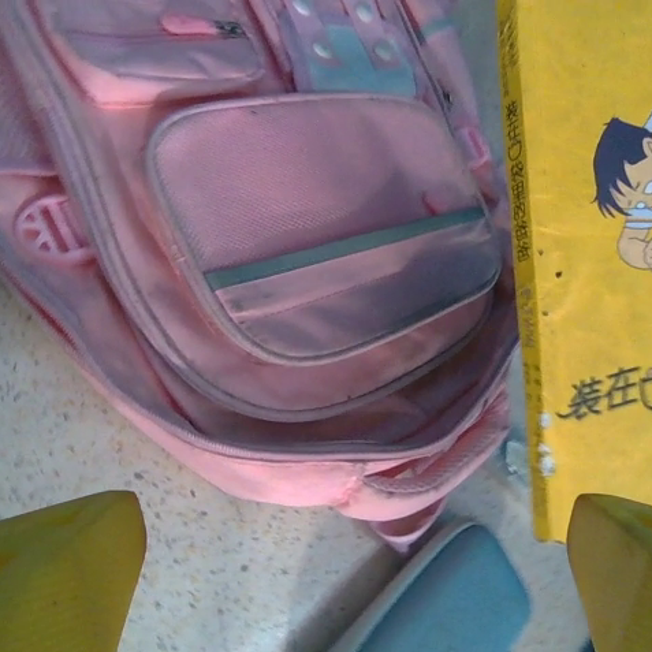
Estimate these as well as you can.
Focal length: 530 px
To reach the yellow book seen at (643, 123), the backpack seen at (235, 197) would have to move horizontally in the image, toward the right.
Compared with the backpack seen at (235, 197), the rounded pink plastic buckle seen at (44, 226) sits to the left in the photo.
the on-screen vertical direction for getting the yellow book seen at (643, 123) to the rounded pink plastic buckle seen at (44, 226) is down
